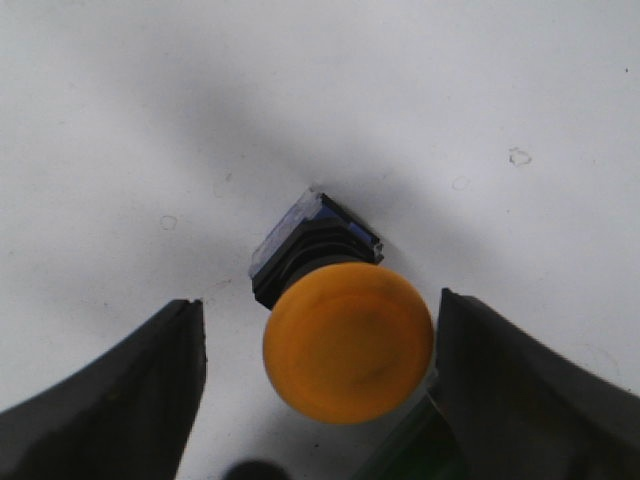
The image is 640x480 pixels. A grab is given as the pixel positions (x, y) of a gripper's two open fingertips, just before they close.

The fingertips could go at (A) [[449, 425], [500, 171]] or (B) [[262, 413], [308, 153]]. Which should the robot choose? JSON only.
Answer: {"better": "B", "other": "misses"}

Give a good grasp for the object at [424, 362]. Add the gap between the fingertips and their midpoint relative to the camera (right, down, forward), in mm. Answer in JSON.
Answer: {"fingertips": [[225, 340], [435, 256]], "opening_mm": 63, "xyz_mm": [3, 22, 137]}

